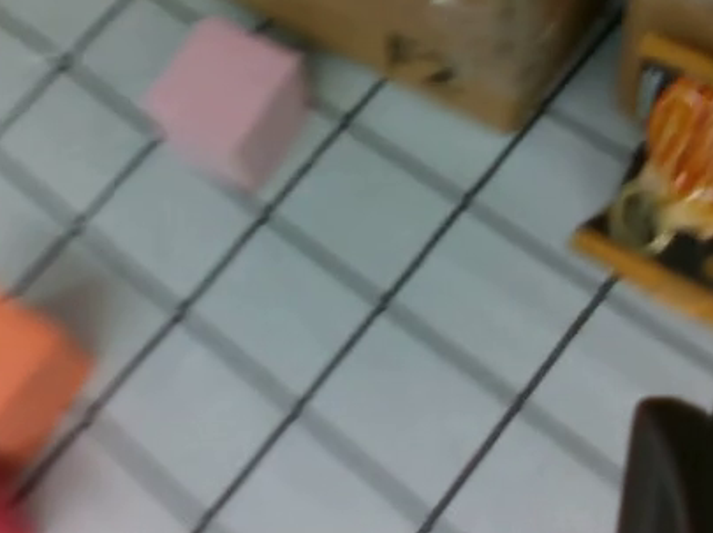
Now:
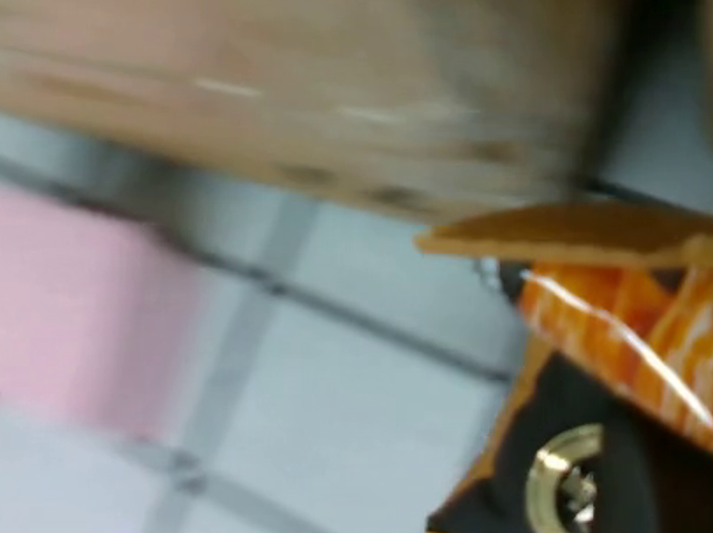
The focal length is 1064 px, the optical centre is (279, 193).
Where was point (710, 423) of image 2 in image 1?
moved
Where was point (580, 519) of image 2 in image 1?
moved
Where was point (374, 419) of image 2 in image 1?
[388, 206]
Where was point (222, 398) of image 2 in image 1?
[302, 179]
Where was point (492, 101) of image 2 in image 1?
[509, 7]
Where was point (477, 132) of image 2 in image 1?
[498, 26]
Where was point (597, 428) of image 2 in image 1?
moved
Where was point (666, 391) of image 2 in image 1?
moved
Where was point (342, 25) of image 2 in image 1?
out of view
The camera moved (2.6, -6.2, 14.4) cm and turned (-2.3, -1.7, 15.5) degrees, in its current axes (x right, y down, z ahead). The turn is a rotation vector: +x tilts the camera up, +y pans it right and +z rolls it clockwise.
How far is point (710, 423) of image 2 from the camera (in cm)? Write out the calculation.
In image 1: it moved, so can't triangulate
Depth ≈ 10.2 cm
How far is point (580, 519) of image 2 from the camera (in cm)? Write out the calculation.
In image 1: it moved, so can't triangulate
Depth ≈ 11.8 cm
